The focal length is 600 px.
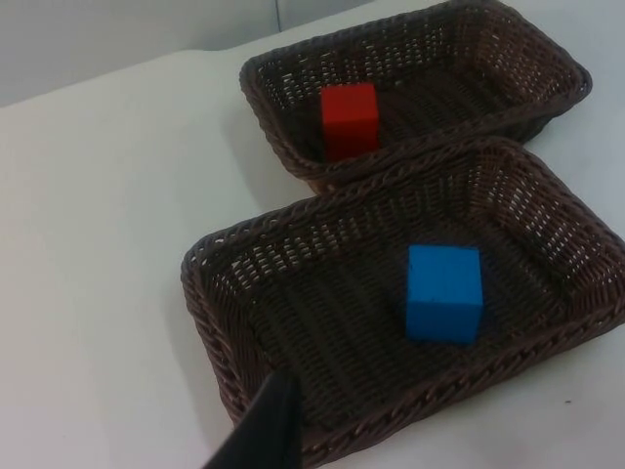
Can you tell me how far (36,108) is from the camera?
0.676m

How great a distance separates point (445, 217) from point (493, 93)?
18.2cm

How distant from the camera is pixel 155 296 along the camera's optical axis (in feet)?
1.624

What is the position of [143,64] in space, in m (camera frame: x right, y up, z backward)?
(-0.206, 0.215, -0.720)

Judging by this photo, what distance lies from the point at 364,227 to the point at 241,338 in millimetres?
139

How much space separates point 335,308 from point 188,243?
15.2 cm

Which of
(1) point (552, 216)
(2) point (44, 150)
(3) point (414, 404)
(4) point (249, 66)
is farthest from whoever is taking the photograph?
(2) point (44, 150)

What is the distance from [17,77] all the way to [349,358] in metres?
0.503

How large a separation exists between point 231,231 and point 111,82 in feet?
1.145

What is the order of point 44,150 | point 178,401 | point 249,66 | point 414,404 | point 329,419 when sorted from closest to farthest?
point 414,404 < point 329,419 < point 178,401 < point 249,66 < point 44,150

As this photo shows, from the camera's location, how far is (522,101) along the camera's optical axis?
0.598 meters

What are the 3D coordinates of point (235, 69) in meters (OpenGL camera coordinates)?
(-0.094, 0.205, -0.701)

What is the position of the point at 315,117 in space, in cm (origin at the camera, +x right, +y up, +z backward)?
(0.0, 13.1, -61.3)

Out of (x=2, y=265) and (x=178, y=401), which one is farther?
(x=2, y=265)

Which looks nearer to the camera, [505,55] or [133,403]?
[133,403]

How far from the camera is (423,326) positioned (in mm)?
426

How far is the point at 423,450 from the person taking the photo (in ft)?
1.311

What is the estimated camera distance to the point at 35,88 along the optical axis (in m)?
0.687

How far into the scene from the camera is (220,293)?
17.57 inches

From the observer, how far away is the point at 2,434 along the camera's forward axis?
0.425 m

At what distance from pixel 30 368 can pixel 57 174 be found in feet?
0.728

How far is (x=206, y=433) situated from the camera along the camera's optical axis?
0.416m

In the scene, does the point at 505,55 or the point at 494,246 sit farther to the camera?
the point at 505,55
